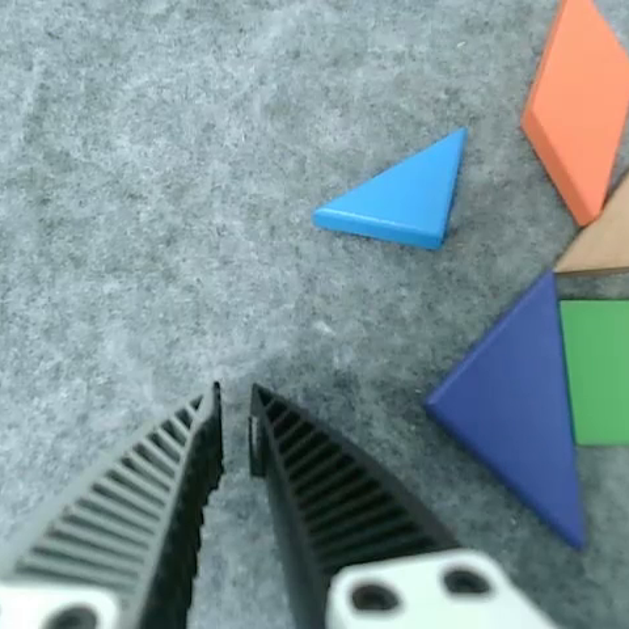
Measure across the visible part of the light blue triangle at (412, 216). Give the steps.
True span ≈ 2.3 cm
Edge pixels: (386, 169), (430, 247)
Span in the image = √((430 - 386)² + (247 - 169)²) = 90 px
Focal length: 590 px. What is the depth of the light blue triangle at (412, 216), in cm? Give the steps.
Depth = focal length × true span / span in the image = 590 × 2.3 / 90 = 15.1 cm
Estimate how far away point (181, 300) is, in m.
0.151
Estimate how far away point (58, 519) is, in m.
0.087
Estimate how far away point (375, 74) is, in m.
0.161
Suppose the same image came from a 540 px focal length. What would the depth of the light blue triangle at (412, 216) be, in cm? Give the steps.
Depth = focal length × true span / span in the image = 540 × 2.3 / 90 = 13.8 cm
